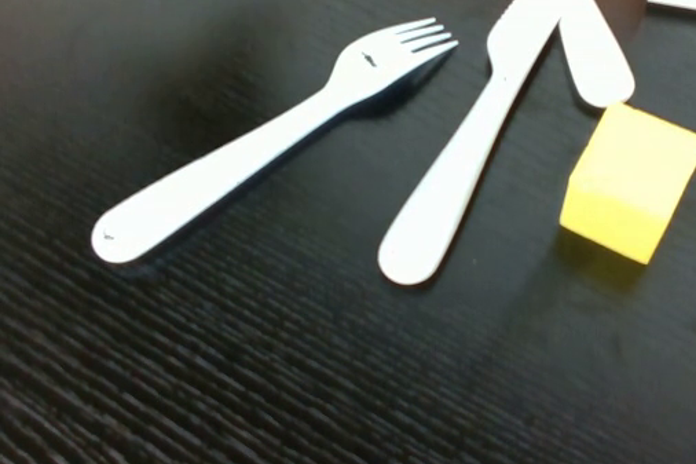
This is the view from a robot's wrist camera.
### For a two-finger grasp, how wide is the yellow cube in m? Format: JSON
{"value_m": 0.033}

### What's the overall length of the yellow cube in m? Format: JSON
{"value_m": 0.048}

